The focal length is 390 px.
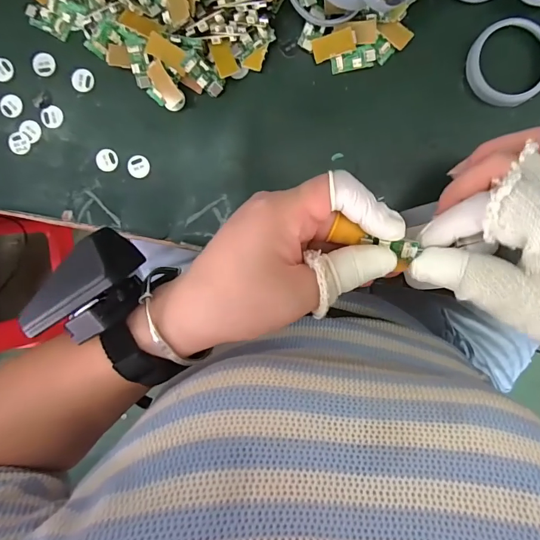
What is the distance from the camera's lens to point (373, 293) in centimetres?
38.9

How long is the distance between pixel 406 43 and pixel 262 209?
18.7 cm

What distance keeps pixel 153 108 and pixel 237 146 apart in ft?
0.234

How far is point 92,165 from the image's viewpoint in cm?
32.7

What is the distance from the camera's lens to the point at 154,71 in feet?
0.991

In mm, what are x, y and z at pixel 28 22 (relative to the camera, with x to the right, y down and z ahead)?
(-184, -192, 325)

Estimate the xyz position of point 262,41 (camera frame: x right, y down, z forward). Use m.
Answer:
(-0.004, -0.164, 0.282)

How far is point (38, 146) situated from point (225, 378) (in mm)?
254

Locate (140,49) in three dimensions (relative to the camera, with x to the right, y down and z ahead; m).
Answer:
(-0.093, -0.163, 0.301)

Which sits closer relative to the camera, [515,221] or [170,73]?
[515,221]

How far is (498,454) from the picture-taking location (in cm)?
17.7

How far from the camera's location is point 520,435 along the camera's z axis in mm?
184

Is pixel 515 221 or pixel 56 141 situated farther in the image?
pixel 56 141

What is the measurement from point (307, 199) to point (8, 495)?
0.226 meters

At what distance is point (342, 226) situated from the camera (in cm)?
21.7

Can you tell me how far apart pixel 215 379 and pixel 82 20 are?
0.292m

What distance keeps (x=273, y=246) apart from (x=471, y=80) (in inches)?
8.32

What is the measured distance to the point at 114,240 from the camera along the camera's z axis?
0.726 feet

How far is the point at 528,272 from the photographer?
0.600 feet

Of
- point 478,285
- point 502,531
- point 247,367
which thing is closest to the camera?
point 502,531

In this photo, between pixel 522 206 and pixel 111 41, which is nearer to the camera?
pixel 522 206

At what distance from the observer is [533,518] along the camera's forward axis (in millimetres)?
160

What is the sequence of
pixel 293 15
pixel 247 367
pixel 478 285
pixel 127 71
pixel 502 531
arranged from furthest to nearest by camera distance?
1. pixel 127 71
2. pixel 293 15
3. pixel 247 367
4. pixel 478 285
5. pixel 502 531
